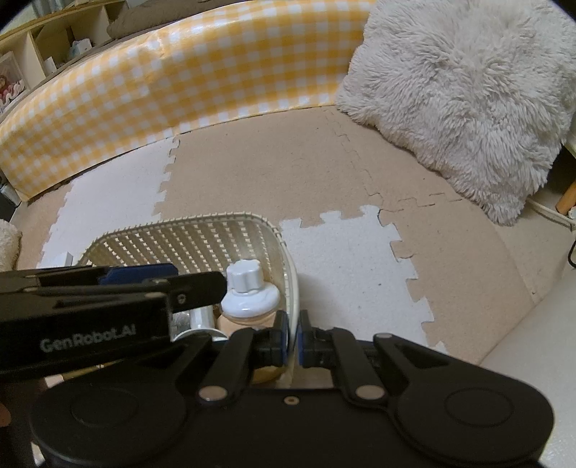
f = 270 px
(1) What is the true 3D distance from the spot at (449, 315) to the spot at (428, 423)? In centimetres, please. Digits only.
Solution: 22.0
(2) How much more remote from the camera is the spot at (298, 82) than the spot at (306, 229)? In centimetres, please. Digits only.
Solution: 12.6
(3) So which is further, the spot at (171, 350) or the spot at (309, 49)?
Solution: spot at (309, 49)
